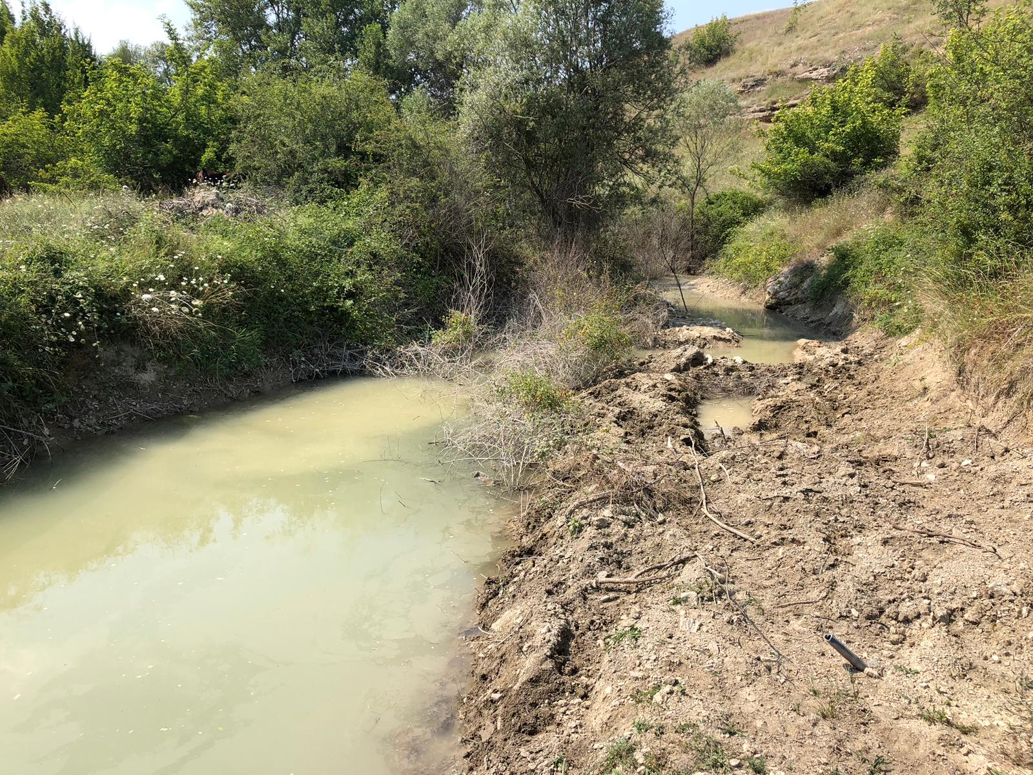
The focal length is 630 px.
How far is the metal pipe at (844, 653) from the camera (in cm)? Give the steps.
Edges: (825, 634), (864, 669)
Physical size ≈ 30.8 cm
Size in pixels = √((864 - 825)² + (669 - 634)²) = 52 px
Depth = focal length × physical size / size in pixels = 630 × 30.8 / 52 = 373.2 cm
